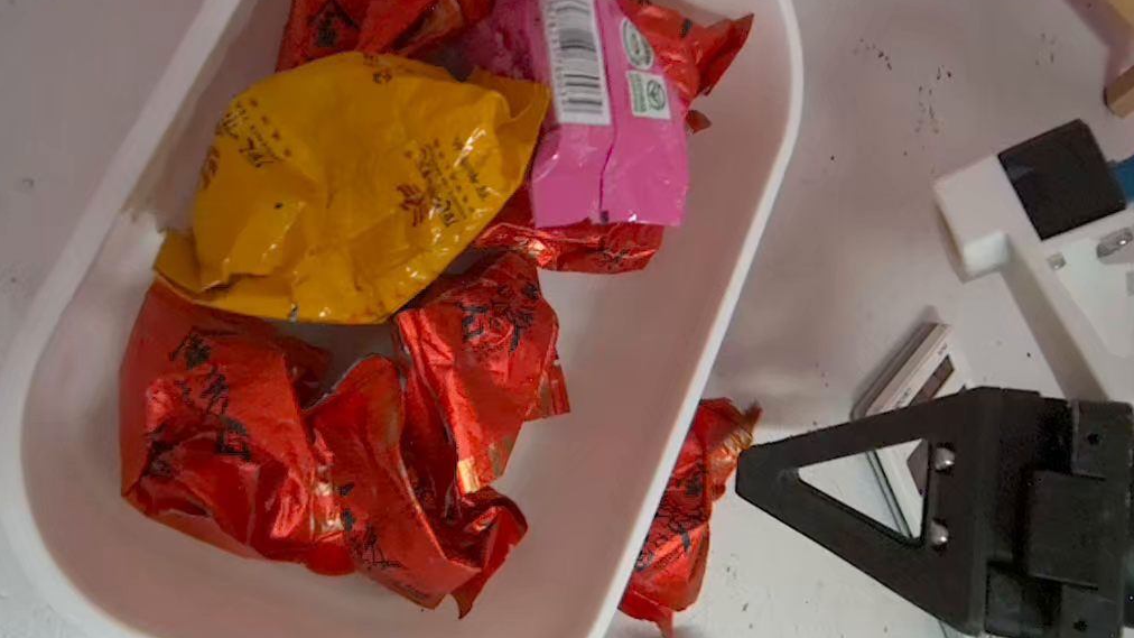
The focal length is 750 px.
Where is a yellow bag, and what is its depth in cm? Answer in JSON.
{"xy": [366, 162], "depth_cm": 18.6}
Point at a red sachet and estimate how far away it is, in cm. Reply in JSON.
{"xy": [666, 582], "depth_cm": 27.3}
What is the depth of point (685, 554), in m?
0.27
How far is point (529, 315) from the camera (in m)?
0.23
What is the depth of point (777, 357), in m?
0.34
